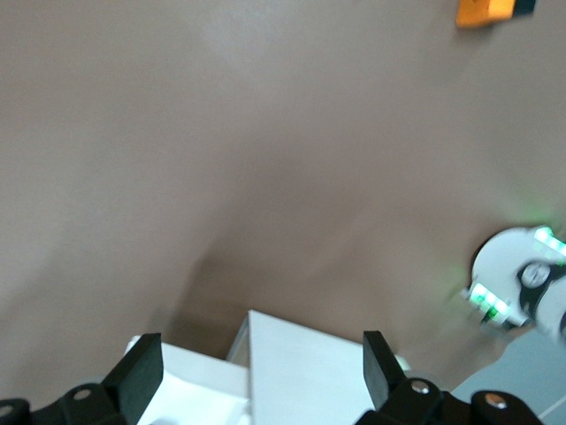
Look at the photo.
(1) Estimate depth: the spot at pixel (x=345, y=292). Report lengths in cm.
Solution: 66 cm
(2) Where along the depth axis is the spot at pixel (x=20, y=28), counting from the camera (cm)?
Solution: 46 cm
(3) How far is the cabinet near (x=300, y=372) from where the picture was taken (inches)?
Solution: 21 in
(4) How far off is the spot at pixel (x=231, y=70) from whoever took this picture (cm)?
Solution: 50 cm
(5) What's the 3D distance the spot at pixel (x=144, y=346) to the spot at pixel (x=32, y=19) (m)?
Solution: 0.53 m
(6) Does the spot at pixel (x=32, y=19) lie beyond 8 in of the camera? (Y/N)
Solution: Y
